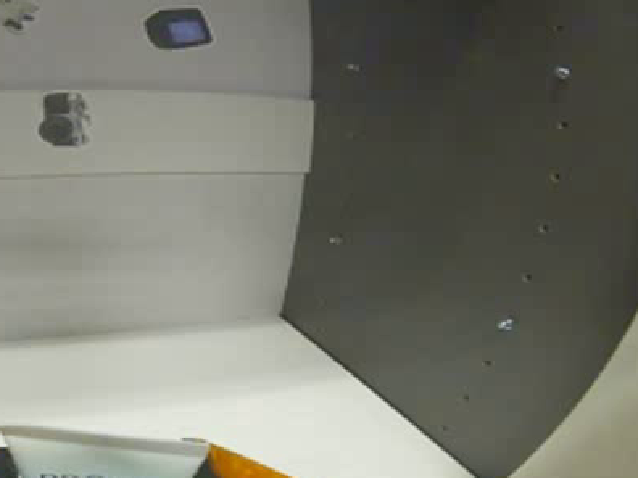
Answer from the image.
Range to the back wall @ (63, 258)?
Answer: 376mm
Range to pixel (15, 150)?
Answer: 333mm
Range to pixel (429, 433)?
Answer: 325mm
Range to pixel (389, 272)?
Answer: 372mm
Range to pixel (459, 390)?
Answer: 305mm
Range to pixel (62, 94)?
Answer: 342mm
